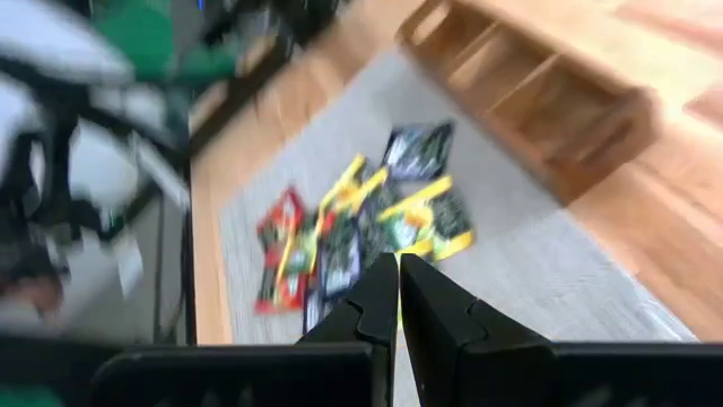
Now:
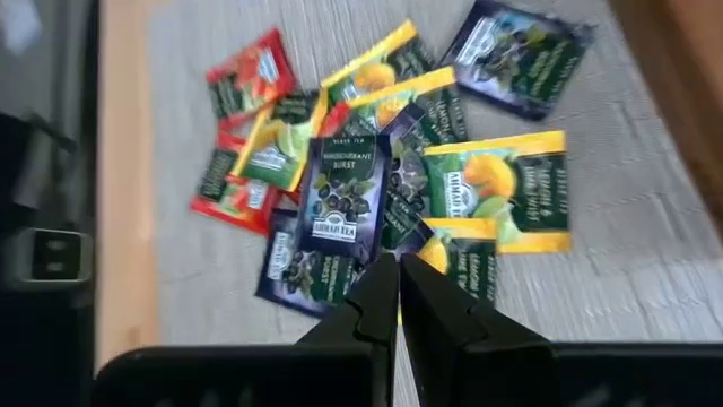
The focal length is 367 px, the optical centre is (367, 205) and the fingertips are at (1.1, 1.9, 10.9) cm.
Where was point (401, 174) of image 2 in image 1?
[369, 239]
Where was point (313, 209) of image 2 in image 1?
[325, 277]
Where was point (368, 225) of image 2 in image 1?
[356, 270]
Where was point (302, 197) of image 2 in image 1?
[318, 272]
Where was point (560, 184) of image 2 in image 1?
[456, 206]
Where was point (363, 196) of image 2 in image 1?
[349, 254]
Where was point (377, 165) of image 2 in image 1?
[354, 235]
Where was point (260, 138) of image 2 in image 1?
[290, 250]
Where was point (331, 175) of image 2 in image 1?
[331, 251]
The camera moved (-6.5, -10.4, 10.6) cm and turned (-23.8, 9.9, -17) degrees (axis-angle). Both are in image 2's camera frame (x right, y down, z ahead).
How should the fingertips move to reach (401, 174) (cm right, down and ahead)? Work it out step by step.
Same point in image 1: (369, 239)
Lens distortion: small
Without the rotation = (369, 239) rotated by (23.8, -9.9, 17) degrees = (317, 72)
Shift in y = 72 - 174 = -102 px
Pixels from centre = 72 - 205 = -133 px
Depth = (focal length * move down - pixels from centre * move ahead) / shift = (367 * (-10.4) - (-133) * 10.6) / (-102) = (-3816.8 - (-1409.8)) / (-102) = -2407 / (-102) = 23.6 cm
Right of the camera = (x - centre x) * depth / focal length = (401 - 367) * 23.6 / 367 = 2.2 cm
Down from the camera = (y - centre y) * depth / focal length = (174 - 205) * 23.6 / 367 = -2.0 cm
From the fingertips = (right, down, depth) - fingertips = (2.2, -2.0, 23.6) - (1.1, 1.9, 10.9) = (1.1, -3.9, 12.7) cm
Between the fingers? no
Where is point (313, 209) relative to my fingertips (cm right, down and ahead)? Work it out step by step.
Same point in image 1: (325, 277)
Lens distortion: small
Without the rotation = (325, 277) rotated by (23.8, -9.9, 17) degrees = (261, 98)
Shift in y = 98 - 209 = -111 px
Pixels from centre = 98 - 205 = -107 px
Depth = (focal length * move down - pixels from centre * move ahead) / shift = (367 * (-10.4) - (-107) * 10.6) / (-111) = (-3816.8 - (-1134.2)) / (-111) = -2682.6 / (-111) = 24.2 cm
Right of the camera = (x - centre x) * depth / focal length = (313 - 367) * 24.2 / 367 = -3.6 cm
Down from the camera = (y - centre y) * depth / focal length = (209 - 205) * 24.2 / 367 = 0.3 cm
From the fingertips = (right, down, depth) - fingertips = (-3.6, 0.3, 24.2) - (1.1, 1.9, 10.9) = (-4.7, -1.6, 13.3) cm
Between the fingers? no
